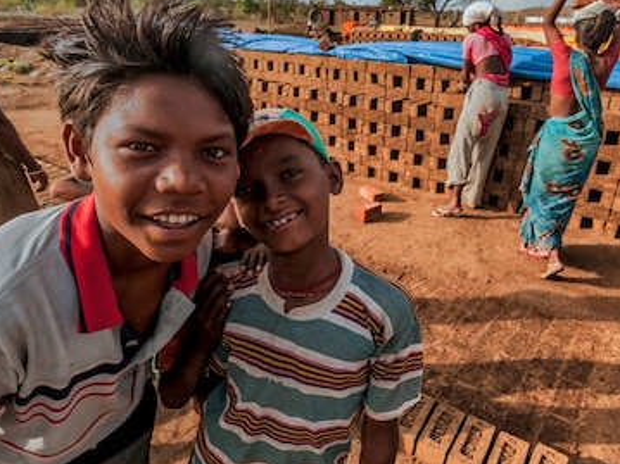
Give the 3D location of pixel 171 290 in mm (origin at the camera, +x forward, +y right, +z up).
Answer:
(1208, -336, -140)

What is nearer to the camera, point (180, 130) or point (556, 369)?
point (180, 130)

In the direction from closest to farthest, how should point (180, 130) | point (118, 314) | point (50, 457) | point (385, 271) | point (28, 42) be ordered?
point (180, 130)
point (118, 314)
point (50, 457)
point (385, 271)
point (28, 42)

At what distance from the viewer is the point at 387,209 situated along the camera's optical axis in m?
5.32

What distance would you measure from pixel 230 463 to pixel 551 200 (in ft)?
11.2

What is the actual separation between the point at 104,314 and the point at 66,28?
24.4 inches

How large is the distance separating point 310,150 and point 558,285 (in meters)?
3.38

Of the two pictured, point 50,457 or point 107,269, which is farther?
point 50,457

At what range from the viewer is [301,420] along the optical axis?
4.34 ft

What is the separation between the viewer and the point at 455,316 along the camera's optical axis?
3.52m

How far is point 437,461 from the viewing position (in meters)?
2.39

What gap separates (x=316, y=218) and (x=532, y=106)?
14.0 ft

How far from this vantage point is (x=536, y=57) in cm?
453

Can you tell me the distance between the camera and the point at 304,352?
4.15ft

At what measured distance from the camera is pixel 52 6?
57.1 metres

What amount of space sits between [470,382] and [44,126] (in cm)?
845

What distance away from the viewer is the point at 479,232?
15.6 ft

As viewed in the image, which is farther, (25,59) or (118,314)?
(25,59)

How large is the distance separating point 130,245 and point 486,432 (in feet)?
6.96

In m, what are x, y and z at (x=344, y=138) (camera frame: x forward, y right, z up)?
(6.12, 0.46, 1.23)

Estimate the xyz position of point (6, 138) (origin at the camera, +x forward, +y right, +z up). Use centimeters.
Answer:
(289, -179, 56)

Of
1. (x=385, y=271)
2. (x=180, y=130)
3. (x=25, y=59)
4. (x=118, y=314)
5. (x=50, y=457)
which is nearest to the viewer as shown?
(x=180, y=130)

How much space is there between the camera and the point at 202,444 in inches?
59.1
